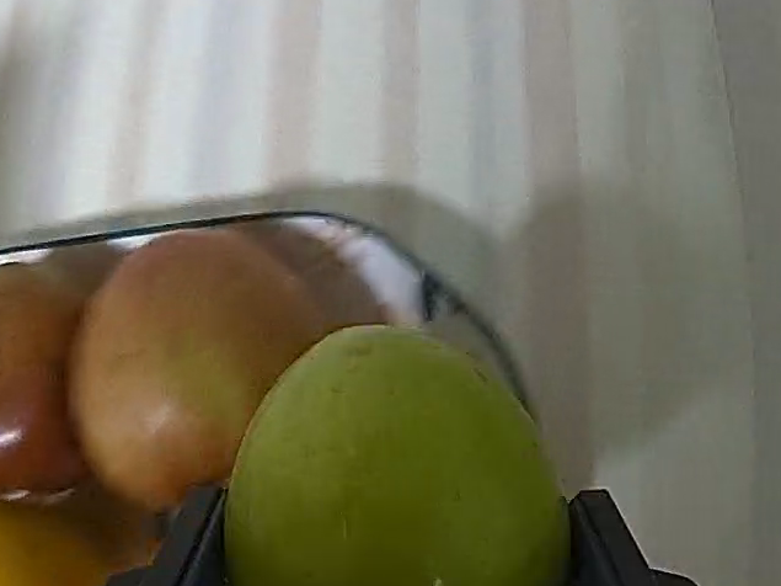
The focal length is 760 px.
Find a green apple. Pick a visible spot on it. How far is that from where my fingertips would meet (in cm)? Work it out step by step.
Where the fingertips would meet: pixel (403, 520), depth ≈ 12.9 cm
Green apple: pixel (391, 510), depth ≈ 9.4 cm
Forward = object depth - fingertip depth = 9.4 - 12.9 = -3.5 cm
Right of the fingertips ≈ -0.2 cm
Down from the fingertips ≈ -1.1 cm
Total distance = √(forward² + right² + down²) = √((-3.5)² + (-0.2)² + (-1.1)²) = 3.7 cm
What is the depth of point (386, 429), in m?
0.099
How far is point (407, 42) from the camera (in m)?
0.226
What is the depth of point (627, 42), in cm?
20.4
